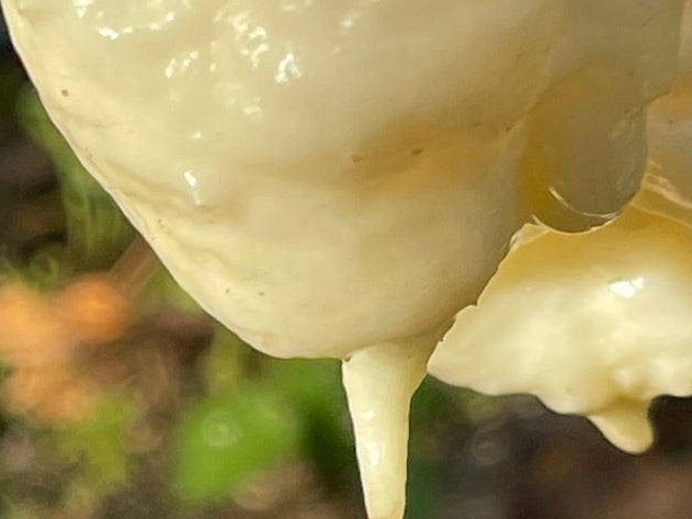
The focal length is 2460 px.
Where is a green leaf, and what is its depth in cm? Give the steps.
Pixel: (231, 441)
Edges: (173, 487), (286, 398)
Size in pixels = sqrt((286 - 173)^2 + (487 - 398)^2) = 144 px
Physical size ≈ 2.8 cm
Depth = focal length * physical size / size in pixels = 2460 * 2.8 / 144 = 47.8 cm
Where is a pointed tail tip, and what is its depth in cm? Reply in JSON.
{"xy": [385, 422], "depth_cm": 15.0}
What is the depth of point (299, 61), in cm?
13.8
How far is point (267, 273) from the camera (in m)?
0.14
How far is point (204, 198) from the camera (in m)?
0.14
